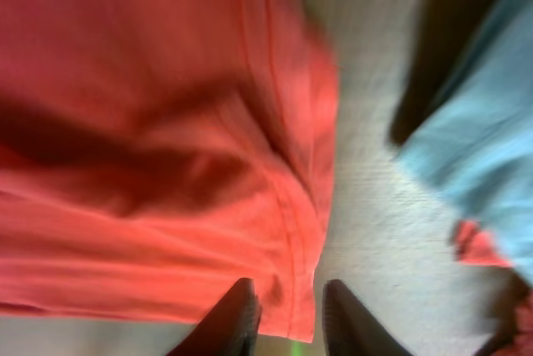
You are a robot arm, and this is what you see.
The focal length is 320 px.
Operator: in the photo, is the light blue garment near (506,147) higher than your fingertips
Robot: Yes.
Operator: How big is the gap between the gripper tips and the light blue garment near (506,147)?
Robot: Looks like 7.2 centimeters.
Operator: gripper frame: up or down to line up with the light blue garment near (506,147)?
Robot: It's up.
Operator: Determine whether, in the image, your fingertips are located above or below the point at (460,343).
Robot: The fingertips appear above the point at (460,343) in the image.
